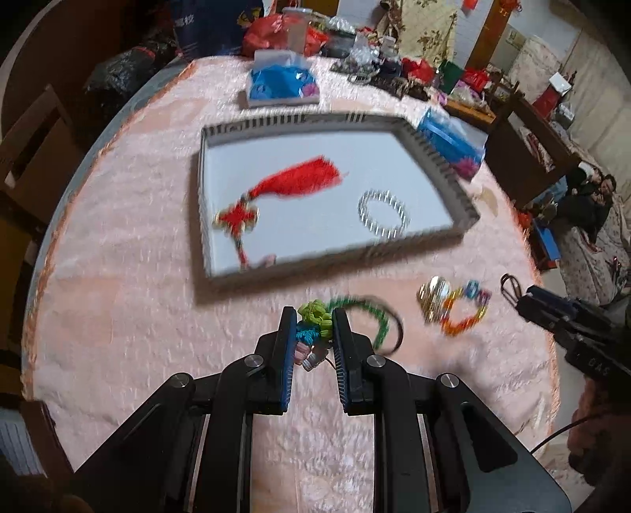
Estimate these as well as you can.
How far from the camera would you say the spot at 323,367 is? Use cm.
20.1 cm

i need the depth for the knotted bead charm at 314,324
Use cm.
11.8 cm

Estimate the true distance between the spot at 323,367 and the knotted bead charm at 314,324. Use cm.
10.5 cm

Which is farther away in this picture, the spot at 290,433 or the spot at 227,191?
the spot at 227,191

Say which is more distant from the camera: the spot at 405,271 or the spot at 360,66.
the spot at 360,66

Am I right that the spot at 214,263 is closer to the camera than the spot at 472,184, or not?
yes

The spot at 472,184 is how far from the spot at 290,433? Use cm.
45.4 cm

Between the spot at 360,66 and the spot at 214,263, how far is it? Use cm.
61.1 cm

